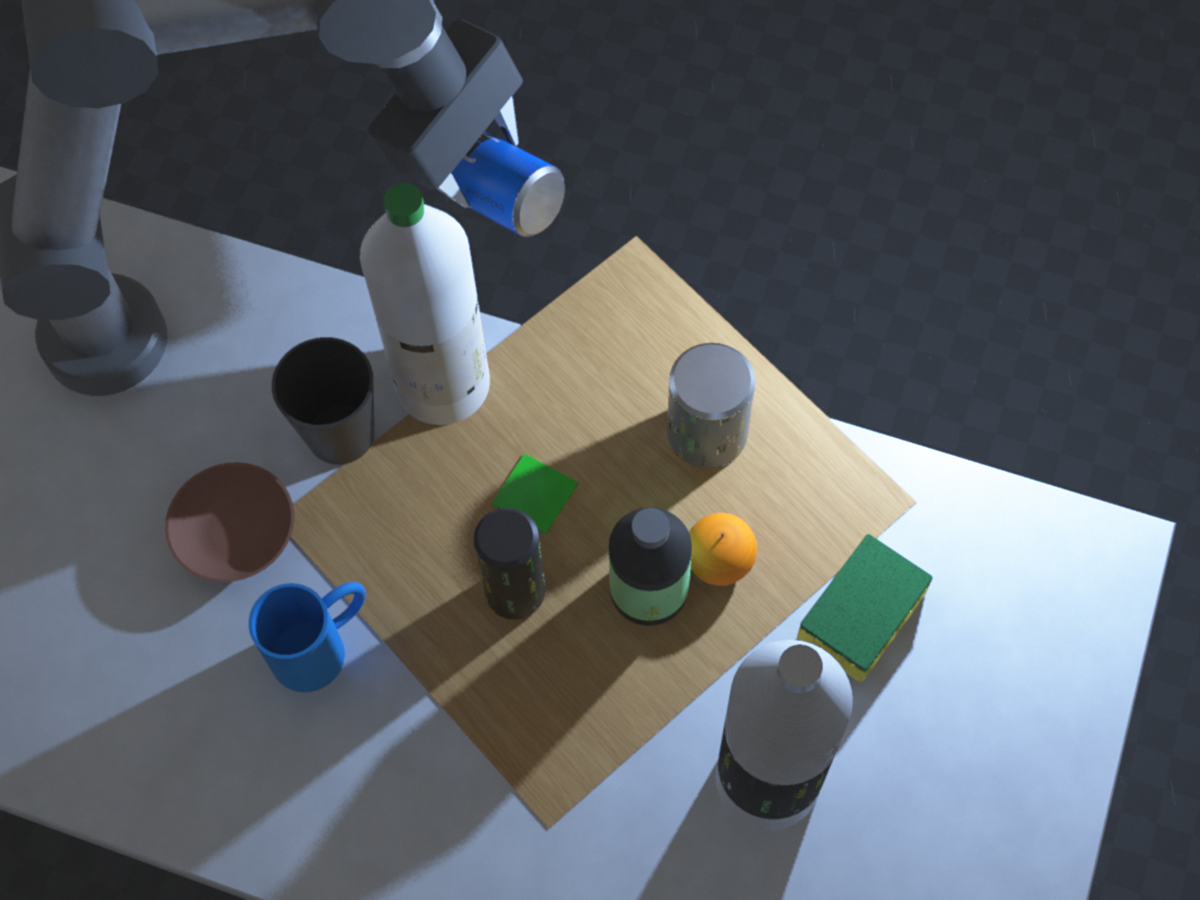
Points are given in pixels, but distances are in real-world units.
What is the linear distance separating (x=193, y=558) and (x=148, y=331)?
0.738 feet

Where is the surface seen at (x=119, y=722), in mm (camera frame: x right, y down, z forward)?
(-411, 233, 1504)

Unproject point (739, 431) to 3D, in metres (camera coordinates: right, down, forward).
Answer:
(0.122, -0.016, 1.540)

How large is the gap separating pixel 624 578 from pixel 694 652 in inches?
4.72

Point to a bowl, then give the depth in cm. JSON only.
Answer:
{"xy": [229, 522], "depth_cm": 157.3}

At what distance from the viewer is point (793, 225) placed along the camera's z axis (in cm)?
241.6

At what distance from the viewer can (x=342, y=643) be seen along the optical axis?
59.88 inches

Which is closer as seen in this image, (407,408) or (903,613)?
(903,613)

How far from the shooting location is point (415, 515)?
1578 millimetres

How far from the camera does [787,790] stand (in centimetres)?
133.2

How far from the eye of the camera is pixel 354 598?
1.502m

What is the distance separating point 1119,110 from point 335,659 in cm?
152.9

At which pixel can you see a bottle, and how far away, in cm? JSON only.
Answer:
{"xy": [649, 566], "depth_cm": 142.9}

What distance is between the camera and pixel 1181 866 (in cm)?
204.7

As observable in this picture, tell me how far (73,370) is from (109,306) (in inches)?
3.24

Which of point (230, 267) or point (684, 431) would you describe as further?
point (230, 267)

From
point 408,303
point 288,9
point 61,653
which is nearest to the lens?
point 288,9

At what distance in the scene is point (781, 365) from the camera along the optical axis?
7.634 ft

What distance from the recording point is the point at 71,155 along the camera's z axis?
52.83 inches
